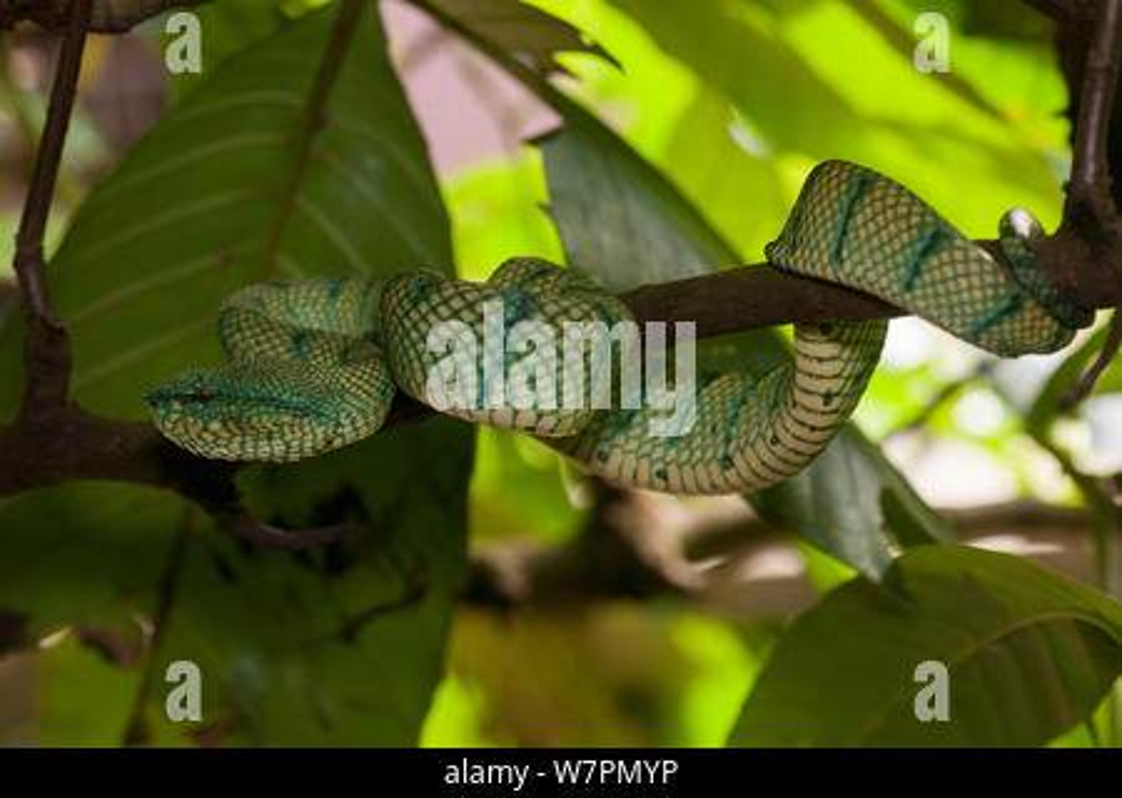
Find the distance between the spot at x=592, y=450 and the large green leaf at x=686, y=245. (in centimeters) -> ~4.9 cm
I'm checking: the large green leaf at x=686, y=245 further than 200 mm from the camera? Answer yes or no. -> yes
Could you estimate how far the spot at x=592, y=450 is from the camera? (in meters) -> Around 0.430 m.
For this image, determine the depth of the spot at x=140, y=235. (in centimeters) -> 45.4 cm, roughly.
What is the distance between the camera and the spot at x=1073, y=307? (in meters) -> 0.334 m or so.
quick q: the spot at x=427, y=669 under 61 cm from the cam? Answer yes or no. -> yes
